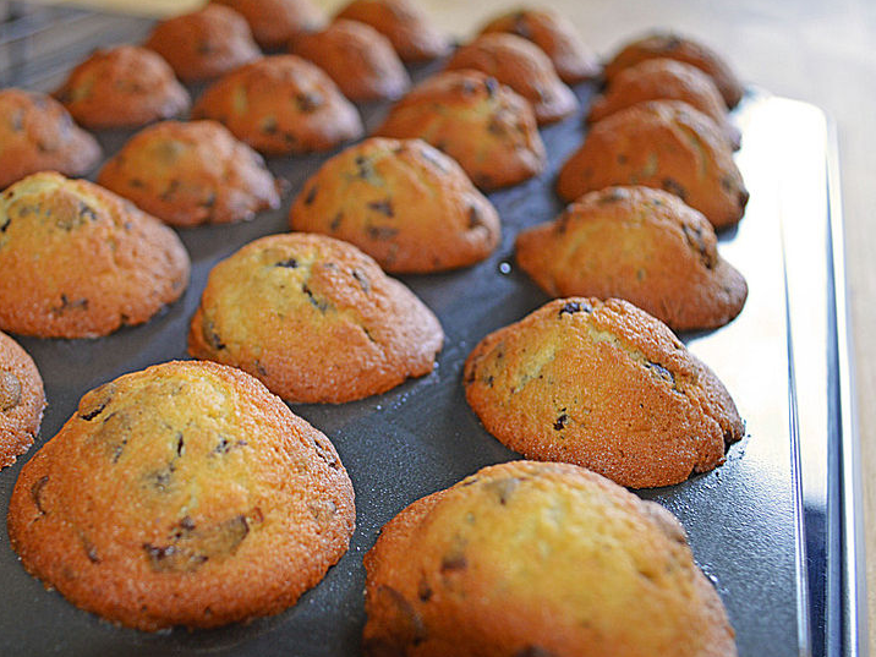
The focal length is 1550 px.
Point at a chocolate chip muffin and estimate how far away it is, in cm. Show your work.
Position in the image: (181, 502)
Endpoints: (10, 509), (352, 494)
Size in the image = √((352 - 10)² + (509 - 494)²) = 342 px
True size ≈ 5.2 cm
Distance = focal length × true size / size in the image = 1550 × 5.2 / 342 = 23.6 cm
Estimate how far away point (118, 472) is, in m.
0.235
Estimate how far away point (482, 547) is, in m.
0.216
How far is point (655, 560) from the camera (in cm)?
21.5
